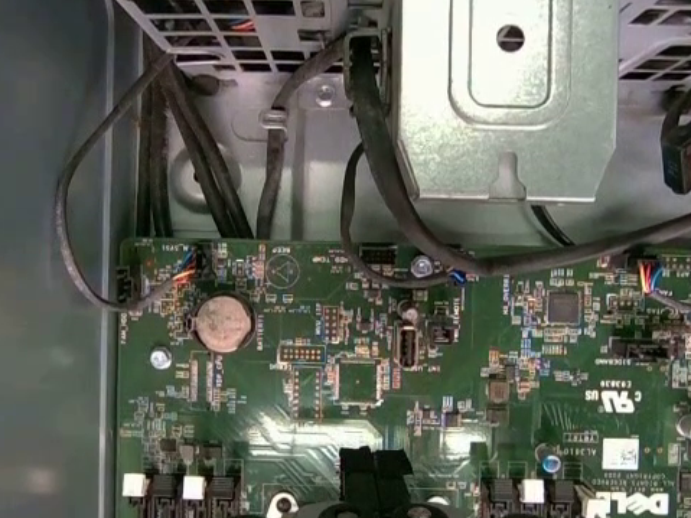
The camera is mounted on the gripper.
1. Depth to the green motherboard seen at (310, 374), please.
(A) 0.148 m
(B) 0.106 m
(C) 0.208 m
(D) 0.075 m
(C)
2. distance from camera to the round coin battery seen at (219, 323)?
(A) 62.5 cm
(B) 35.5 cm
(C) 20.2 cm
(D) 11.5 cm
(C)
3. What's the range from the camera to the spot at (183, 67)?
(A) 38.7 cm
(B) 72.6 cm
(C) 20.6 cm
(C)
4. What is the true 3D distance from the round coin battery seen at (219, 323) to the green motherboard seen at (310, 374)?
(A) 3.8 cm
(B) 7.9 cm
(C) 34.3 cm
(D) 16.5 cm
(A)
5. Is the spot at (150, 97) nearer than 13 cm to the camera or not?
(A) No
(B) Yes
(A)
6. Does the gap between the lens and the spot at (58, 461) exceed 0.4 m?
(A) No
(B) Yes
(A)
